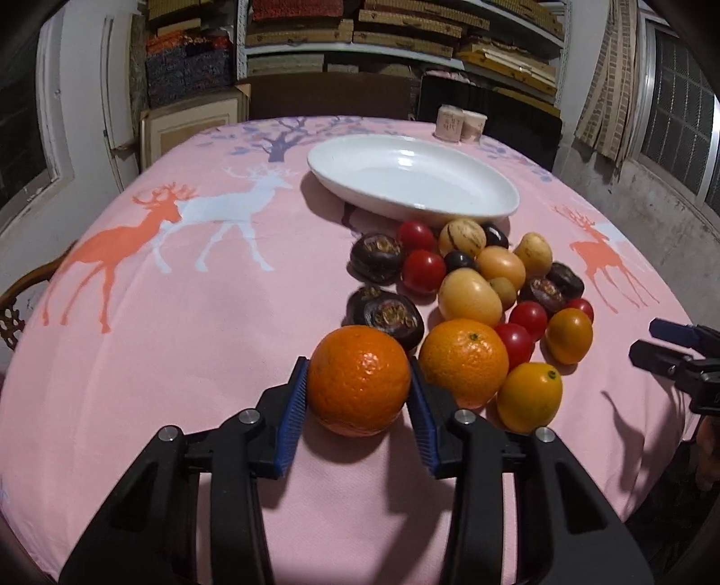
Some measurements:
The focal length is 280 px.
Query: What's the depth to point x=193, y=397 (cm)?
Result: 12.0 centimetres
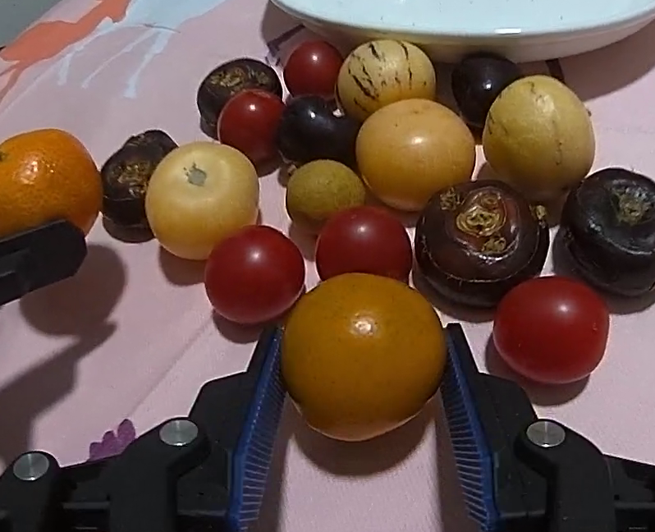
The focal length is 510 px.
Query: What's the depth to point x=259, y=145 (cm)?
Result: 19.5 centimetres
